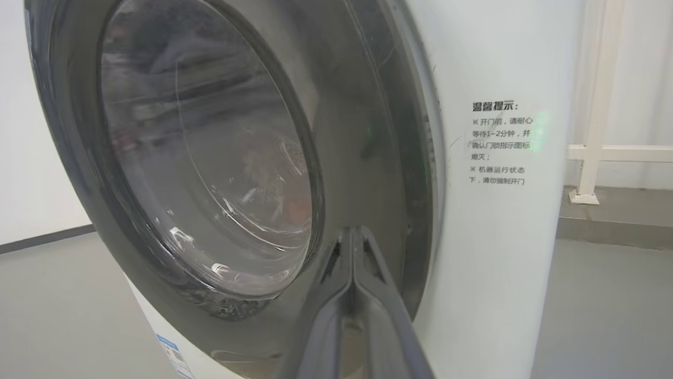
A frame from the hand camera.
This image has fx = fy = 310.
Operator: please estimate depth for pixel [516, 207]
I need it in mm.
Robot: I'd say 162 millimeters.
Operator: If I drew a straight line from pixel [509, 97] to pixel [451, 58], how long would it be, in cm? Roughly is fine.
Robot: Close to 3 centimeters.
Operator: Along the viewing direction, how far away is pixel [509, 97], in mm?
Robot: 146 millimeters.
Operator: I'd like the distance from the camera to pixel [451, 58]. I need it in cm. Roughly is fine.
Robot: Depth: 15 centimeters.
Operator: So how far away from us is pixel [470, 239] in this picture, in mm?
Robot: It's about 182 millimeters away.
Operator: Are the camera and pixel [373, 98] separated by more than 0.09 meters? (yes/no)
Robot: yes
